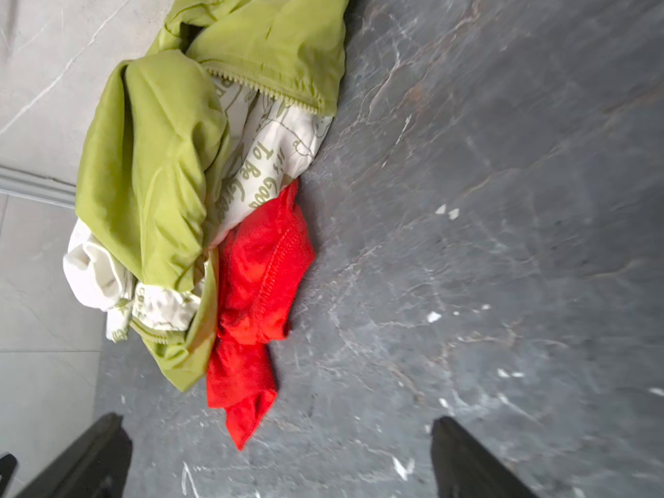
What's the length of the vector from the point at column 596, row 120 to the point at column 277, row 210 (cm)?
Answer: 18.8cm
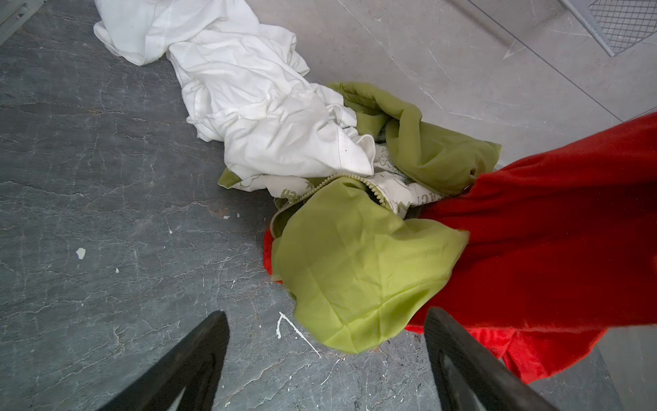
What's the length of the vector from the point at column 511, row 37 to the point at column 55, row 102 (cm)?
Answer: 67.6cm
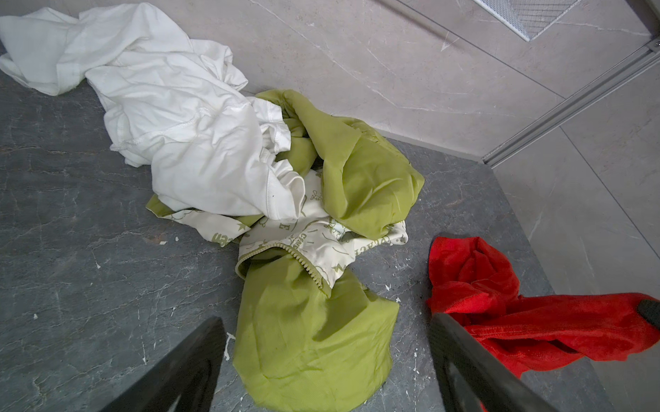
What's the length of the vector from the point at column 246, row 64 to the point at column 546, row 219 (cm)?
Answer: 84.6cm
